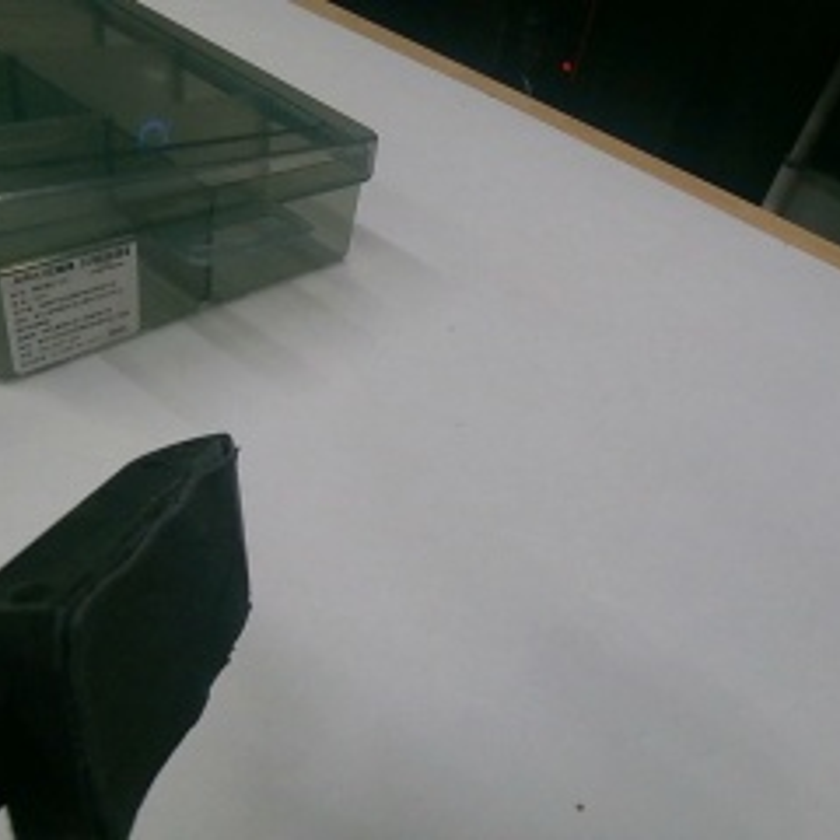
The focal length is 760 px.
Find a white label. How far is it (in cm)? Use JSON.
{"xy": [71, 299], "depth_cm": 18.9}
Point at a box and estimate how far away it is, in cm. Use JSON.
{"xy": [57, 173], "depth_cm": 17.5}
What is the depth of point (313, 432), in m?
0.20
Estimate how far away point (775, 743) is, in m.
0.17
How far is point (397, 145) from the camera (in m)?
0.37
